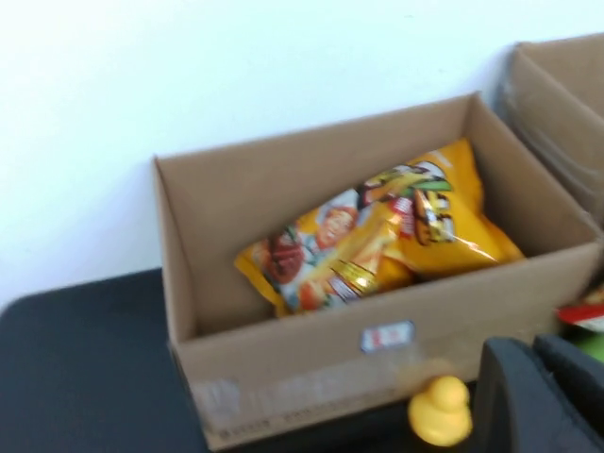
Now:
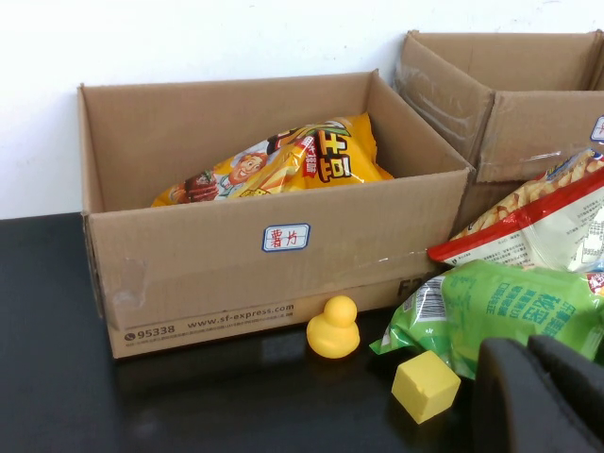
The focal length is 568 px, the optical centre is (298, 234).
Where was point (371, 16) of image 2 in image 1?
[469, 34]
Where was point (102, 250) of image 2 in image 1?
[191, 376]
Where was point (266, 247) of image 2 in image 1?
[364, 347]
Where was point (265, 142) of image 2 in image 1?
[353, 193]
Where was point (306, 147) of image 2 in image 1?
[401, 211]
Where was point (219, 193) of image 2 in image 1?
[306, 260]
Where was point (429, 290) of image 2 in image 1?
hidden
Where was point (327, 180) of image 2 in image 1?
[426, 244]
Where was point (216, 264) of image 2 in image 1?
[311, 369]
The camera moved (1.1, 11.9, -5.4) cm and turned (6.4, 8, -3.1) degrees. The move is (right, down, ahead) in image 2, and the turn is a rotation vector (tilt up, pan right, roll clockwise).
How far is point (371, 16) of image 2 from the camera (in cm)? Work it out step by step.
Same point in image 1: (469, 34)
Lens distortion: small
Without the rotation = (469, 34) rotated by (-6.4, -8, 3.1) degrees = (390, 115)
Shift in y = 115 − 16 = 99 px
Pixels from centre = 115 − 234 = -119 px
Depth = (focal length × move down − pixels from centre × move ahead) / shift = (568 × 11.9 − (-119) × (-5.4)) / 99 = (6759.2 − 642.6) / 99 = 6116.6 / 99 = 61.8 cm
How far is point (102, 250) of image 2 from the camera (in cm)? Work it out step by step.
Same point in image 1: (191, 376)
Lens distortion: small
Without the rotation = (191, 376) rotated by (-6.4, -8, 3.1) degrees = (91, 444)
Shift in y = 444 − 250 = 194 px
Pixels from centre = 444 − 234 = 210 px
Depth = (focal length × move down − pixels from centre × move ahead) / shift = (568 × 11.9 − 210 × (-5.4)) / 194 = (6759.2 − (-1134)) / 194 = 7893.2 / 194 = 40.7 cm
